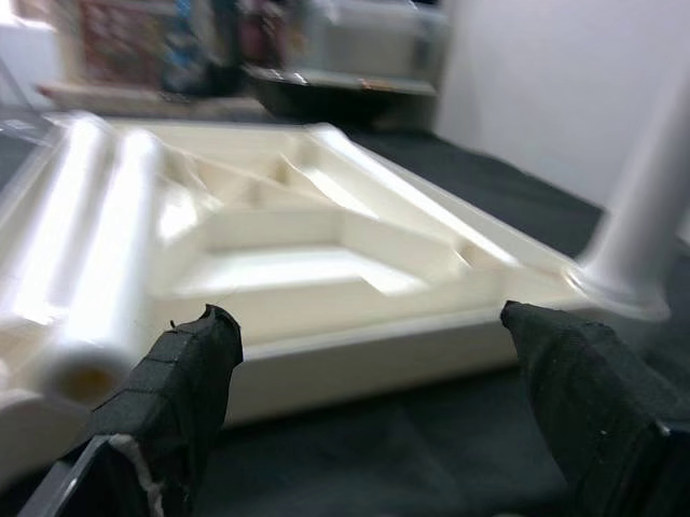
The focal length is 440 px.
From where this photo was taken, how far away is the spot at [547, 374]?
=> 8.7 centimeters
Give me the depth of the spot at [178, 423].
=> 7.0 centimeters
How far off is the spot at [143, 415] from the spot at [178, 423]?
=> 0.9 centimeters
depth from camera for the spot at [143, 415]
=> 6.3 centimeters
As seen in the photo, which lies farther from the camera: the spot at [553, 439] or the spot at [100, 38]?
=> The spot at [100, 38]
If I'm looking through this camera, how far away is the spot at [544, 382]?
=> 8.8 centimeters
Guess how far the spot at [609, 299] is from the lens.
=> 25.0 centimeters
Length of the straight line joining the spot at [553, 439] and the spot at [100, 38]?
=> 117.2 centimeters
